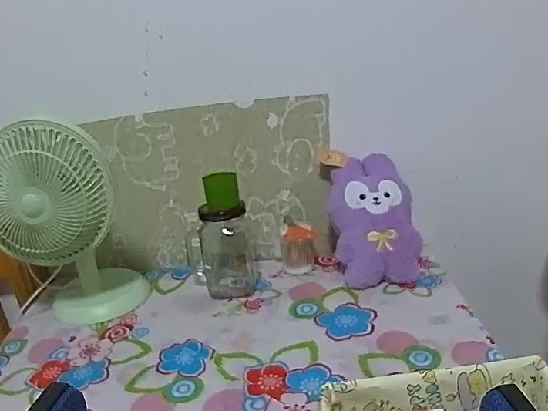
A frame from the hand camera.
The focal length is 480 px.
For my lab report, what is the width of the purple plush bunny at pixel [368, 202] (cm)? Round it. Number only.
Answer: 12
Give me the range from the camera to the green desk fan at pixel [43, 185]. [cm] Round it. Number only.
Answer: 57
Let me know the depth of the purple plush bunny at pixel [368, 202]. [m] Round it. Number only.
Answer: 0.73
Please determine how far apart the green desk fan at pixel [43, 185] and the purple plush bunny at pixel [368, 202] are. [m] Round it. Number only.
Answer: 0.48
